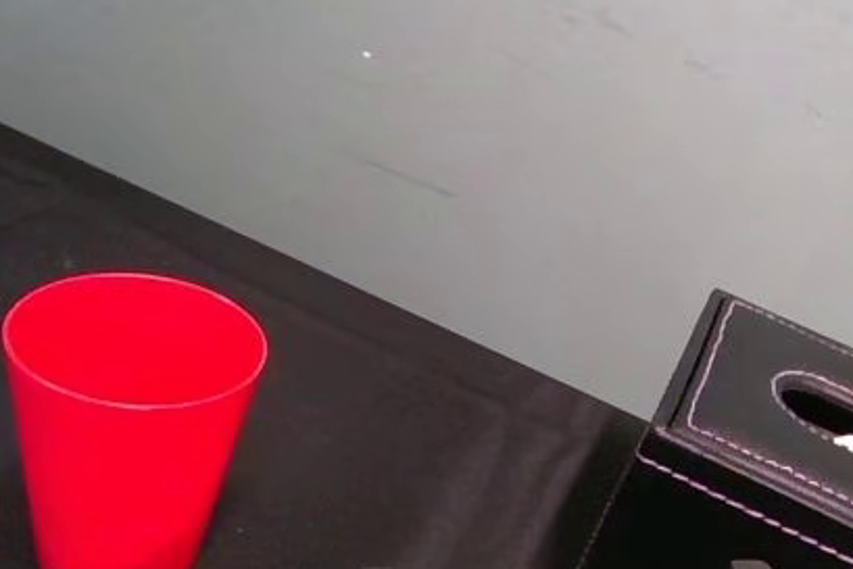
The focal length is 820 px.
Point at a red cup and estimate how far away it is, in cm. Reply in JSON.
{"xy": [132, 438], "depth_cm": 19.5}
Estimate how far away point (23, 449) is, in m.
0.211
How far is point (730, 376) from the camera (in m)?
0.267
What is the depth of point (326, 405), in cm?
34.8
